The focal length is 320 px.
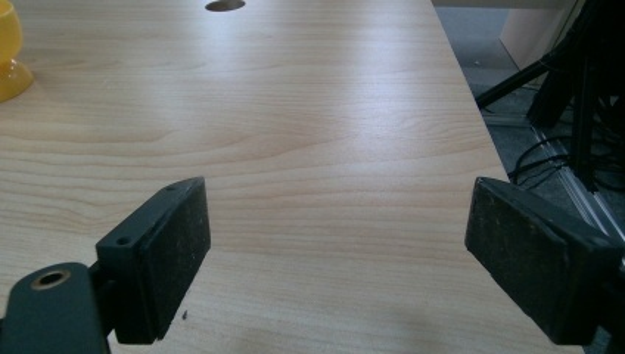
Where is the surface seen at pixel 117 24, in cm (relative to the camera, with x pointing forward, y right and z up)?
(36.0, -22.1, 17.3)

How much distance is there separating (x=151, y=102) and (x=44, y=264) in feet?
0.440

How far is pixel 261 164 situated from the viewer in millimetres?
182

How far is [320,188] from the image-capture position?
6.58 inches

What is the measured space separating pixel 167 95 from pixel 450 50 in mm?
237

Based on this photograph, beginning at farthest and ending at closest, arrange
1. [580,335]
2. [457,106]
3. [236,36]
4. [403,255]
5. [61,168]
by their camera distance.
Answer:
[236,36] → [457,106] → [61,168] → [403,255] → [580,335]

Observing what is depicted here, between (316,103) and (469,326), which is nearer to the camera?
(469,326)

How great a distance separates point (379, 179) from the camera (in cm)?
17.0

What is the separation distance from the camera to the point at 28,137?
0.689 ft

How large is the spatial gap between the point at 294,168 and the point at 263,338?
0.089 meters

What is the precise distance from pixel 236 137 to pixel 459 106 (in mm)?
149

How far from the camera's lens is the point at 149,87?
0.827 feet

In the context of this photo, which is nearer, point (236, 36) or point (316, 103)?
point (316, 103)

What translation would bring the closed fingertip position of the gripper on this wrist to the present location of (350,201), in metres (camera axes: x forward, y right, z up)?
(0.048, 0.010, -0.006)

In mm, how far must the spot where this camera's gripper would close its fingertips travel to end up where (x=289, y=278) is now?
44

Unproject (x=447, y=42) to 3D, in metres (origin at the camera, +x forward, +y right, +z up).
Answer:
(0.289, 0.123, 0.122)

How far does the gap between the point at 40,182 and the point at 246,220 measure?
126 mm

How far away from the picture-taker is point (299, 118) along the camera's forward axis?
0.699ft

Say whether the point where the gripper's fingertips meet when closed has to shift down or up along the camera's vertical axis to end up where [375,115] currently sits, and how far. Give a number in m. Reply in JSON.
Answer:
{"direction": "up", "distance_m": 0.047}

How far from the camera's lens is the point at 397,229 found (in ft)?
0.481

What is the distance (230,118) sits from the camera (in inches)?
8.51

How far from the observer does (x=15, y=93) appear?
247 mm

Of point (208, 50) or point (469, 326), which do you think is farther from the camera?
point (208, 50)

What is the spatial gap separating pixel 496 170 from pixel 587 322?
0.121 metres

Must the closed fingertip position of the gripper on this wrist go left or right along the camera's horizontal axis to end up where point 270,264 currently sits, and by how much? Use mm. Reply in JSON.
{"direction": "left", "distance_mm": 27}

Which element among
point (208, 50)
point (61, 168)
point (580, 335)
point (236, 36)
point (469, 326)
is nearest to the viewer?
point (580, 335)

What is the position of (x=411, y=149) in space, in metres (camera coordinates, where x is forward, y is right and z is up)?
(0.185, 0.058, 0.016)
